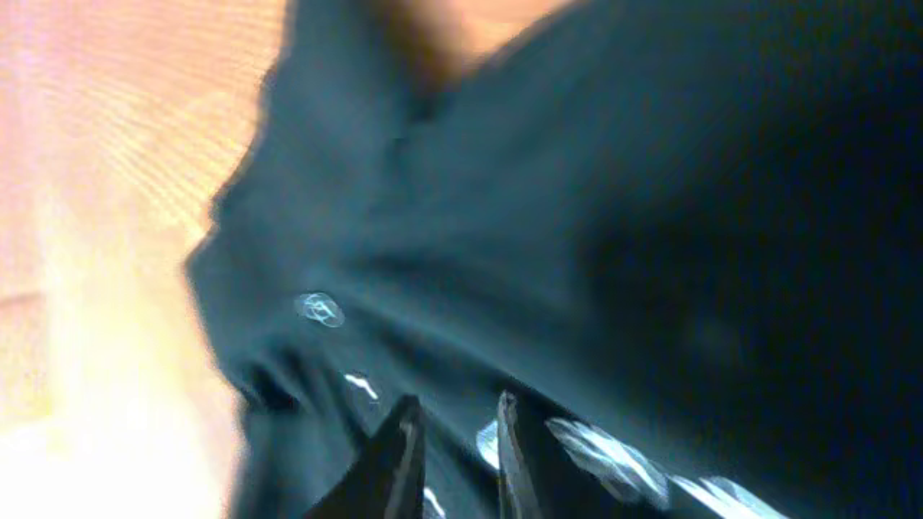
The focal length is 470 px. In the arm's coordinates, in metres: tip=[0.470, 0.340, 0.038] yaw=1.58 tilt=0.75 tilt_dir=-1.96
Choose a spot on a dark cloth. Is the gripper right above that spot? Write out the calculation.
Dark cloth: at (600, 232)
Going straight down, the gripper lands at: (551, 373)
Gap right in the picture ~ 0.010 m
Gap up in the picture ~ 0.038 m
Picture right, in the arm's axes = (cos(yaw), sin(yaw)) = (cos(1.58), sin(1.58)) = (-0.009, 1.000)
Picture up, in the arm's axes = (-sin(yaw), cos(yaw)) = (-1.000, -0.009)
Move = gap right * picture right + gap up * picture up = 0.010 * (-0.009, 1.000) + 0.038 * (-1.000, -0.009) = (-0.038, 0.010) m
Goal = tip + move = (0.470, 0.340) + (-0.038, 0.010) = (0.432, 0.350) m
Length of the move = sqrt((-0.038)**2 + 0.010**2) = 0.039 m
Lined up (within 0.02 m)? 0.039 >= 0.02, so no
